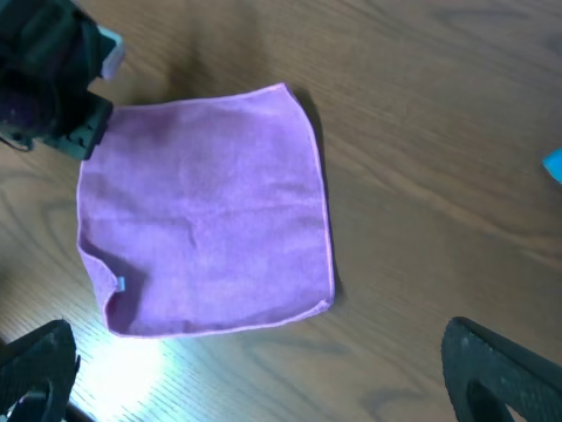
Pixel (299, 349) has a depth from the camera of 41 cm.
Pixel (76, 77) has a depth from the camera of 32 cm.
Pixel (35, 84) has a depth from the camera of 29 cm.
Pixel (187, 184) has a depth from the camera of 46 cm.
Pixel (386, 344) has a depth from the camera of 40 cm.
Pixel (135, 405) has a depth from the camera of 40 cm.
